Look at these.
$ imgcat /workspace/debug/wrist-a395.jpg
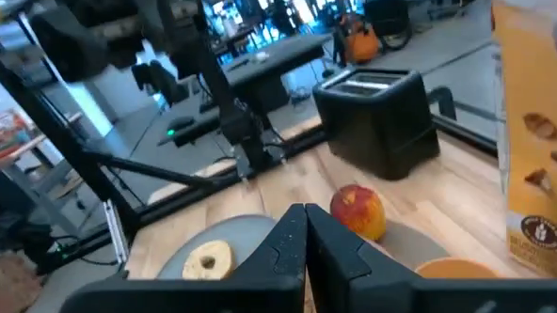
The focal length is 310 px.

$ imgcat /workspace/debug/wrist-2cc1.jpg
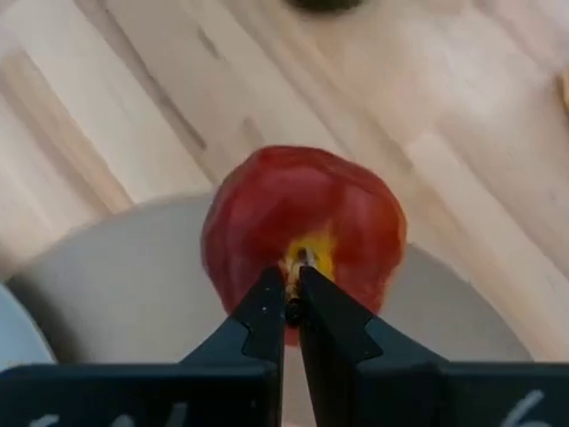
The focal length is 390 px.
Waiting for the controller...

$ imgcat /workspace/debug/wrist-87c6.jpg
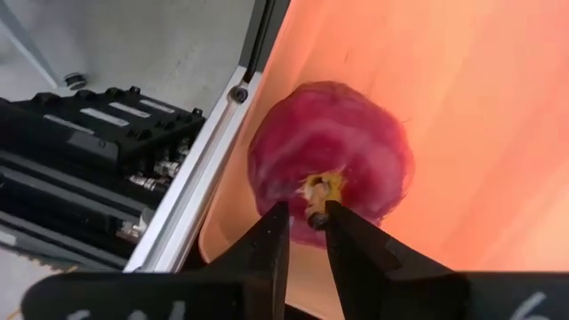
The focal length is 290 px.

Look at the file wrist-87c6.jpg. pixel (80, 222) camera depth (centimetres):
21.2
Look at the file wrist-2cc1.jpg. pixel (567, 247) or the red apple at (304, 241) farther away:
pixel (567, 247)
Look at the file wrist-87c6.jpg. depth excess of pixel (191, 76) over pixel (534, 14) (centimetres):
73.7
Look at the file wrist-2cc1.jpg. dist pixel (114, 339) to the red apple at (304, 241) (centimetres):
14.7
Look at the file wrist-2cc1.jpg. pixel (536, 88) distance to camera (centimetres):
22.8
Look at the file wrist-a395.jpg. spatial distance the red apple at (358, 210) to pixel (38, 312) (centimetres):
263.3
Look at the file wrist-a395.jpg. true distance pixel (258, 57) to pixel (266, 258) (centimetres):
139.1
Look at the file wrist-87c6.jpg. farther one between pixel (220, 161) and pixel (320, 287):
pixel (320, 287)
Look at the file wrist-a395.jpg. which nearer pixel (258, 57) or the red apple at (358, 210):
red apple at (358, 210)
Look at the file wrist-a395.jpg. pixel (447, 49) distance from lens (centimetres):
341.7
